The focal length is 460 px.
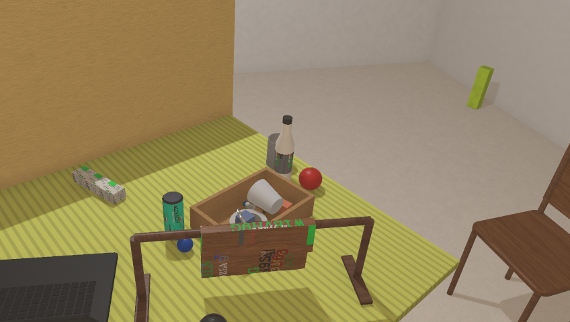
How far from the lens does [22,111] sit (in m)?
1.315

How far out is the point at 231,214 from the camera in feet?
4.488

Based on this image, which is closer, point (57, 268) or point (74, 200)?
point (57, 268)

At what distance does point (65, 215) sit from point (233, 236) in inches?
23.20

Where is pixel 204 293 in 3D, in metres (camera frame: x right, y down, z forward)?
(-0.195, 0.320, 1.121)

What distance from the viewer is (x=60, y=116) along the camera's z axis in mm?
1399

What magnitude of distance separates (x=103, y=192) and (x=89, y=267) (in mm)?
284

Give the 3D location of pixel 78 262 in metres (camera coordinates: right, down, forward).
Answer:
(-0.512, 0.252, 1.153)

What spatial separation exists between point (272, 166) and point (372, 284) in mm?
562

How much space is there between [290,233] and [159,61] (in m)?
0.831

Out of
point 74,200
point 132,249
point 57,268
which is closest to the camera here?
point 132,249

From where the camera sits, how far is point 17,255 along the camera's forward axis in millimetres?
1172

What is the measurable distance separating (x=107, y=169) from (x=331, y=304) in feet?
2.786

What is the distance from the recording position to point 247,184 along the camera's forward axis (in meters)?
1.408

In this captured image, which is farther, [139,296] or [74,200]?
[74,200]

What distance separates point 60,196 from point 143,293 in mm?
506

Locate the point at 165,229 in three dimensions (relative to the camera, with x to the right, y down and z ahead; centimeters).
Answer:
(-32.2, 18.3, 124.8)

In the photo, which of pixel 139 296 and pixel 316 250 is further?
pixel 316 250

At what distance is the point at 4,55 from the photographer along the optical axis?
1.218 metres

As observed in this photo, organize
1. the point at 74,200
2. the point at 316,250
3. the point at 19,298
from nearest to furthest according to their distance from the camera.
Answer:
the point at 19,298, the point at 316,250, the point at 74,200

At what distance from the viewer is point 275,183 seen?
144.5cm

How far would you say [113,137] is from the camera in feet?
5.122

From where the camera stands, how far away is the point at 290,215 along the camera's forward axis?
1.294 m
